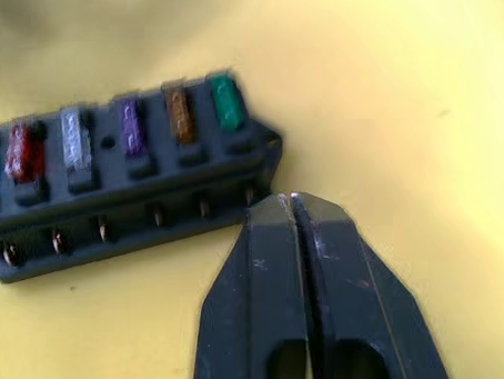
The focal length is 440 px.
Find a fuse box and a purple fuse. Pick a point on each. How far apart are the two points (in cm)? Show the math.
Fuse box: at (81, 183), depth ≈ 12.1 cm
Purple fuse: at (133, 139), depth ≈ 12.6 cm
Gap across the image ≈ 1.8 cm
Depth gap = 12.6 − 12.1 = 0.5 cm
Distance = √(gap across the image² + depth gap²) = √(1.8² + 0.5²) = 1.9 cm
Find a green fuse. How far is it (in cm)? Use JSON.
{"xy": [230, 111], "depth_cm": 12.8}
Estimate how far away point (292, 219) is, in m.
0.079
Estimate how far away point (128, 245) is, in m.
0.137
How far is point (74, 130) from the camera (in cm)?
12.9
